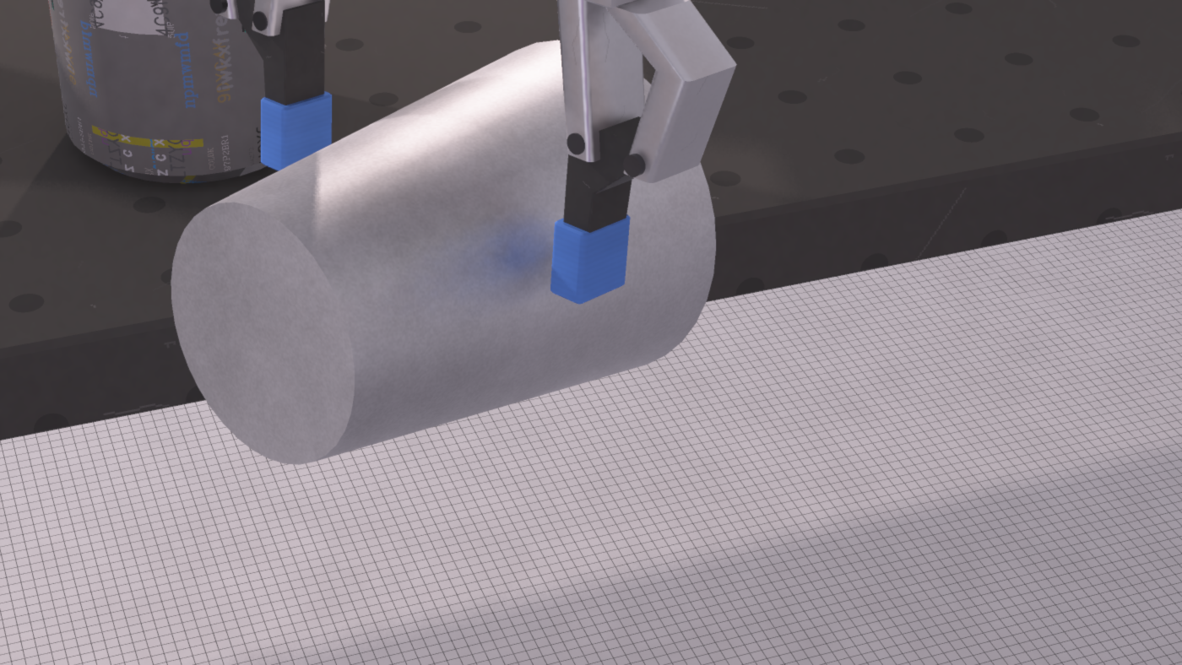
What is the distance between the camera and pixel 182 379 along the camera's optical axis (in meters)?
0.61

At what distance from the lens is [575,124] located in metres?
0.43

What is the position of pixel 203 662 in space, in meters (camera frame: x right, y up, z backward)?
(-0.322, -0.275, -1.795)

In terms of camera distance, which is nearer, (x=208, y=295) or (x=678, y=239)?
(x=208, y=295)

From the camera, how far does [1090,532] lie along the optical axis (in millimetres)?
1951

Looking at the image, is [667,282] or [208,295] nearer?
[208,295]

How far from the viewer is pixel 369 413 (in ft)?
1.46

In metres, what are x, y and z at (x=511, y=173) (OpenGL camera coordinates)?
(-0.017, 0.035, -0.467)

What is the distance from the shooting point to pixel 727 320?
2234 mm

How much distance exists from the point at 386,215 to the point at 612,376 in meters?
1.70

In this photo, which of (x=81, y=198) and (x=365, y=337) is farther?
(x=81, y=198)

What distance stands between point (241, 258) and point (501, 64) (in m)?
0.09

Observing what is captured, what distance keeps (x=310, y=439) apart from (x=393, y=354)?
0.092 ft

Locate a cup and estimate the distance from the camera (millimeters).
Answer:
(425, 273), 447 millimeters

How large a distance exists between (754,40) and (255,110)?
0.620ft

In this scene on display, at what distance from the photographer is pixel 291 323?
1.462ft

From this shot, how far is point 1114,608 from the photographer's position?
1865 mm

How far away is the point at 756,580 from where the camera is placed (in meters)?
1.89
